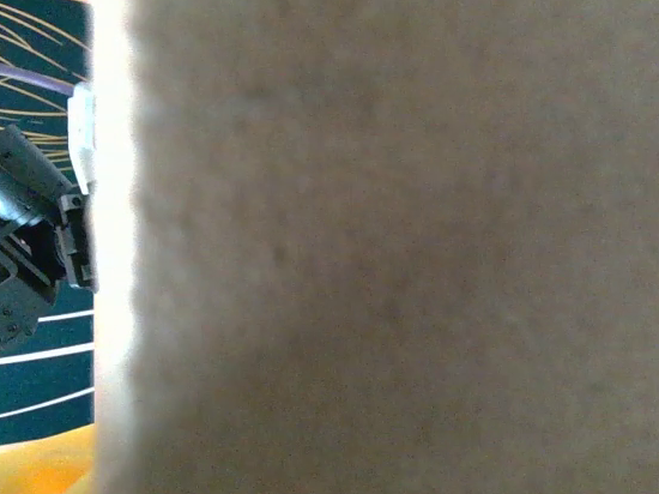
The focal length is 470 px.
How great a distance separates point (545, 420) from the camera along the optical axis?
0.306ft

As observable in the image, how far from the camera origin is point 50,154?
27.29 inches

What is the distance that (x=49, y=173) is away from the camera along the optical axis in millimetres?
356

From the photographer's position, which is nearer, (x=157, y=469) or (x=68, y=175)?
(x=157, y=469)

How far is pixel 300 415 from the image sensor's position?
0.095 m

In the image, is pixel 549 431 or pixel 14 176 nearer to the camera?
pixel 549 431

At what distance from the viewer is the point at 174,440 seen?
0.094 m

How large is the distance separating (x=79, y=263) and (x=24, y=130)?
49.4 cm

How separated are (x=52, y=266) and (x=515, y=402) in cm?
38.2

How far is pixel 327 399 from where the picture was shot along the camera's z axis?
9.5cm

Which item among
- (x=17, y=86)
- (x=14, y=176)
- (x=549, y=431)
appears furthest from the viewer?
(x=17, y=86)

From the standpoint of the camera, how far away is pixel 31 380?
2.354 feet

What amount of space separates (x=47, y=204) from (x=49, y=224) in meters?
0.020

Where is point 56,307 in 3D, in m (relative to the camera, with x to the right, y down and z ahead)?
(-0.411, 0.092, 0.721)

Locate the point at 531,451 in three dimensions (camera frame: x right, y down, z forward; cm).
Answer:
(4.0, 4.1, 9.2)

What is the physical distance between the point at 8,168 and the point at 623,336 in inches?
14.93

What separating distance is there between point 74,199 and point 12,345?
0.457 ft

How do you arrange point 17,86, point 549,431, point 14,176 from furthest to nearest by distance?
point 17,86 → point 14,176 → point 549,431

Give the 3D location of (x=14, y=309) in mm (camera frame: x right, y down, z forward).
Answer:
(-233, 47, 353)

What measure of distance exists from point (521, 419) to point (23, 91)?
786mm

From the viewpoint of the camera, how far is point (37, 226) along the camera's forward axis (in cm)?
36.5

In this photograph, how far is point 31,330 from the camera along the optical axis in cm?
36.1

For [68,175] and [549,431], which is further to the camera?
[68,175]
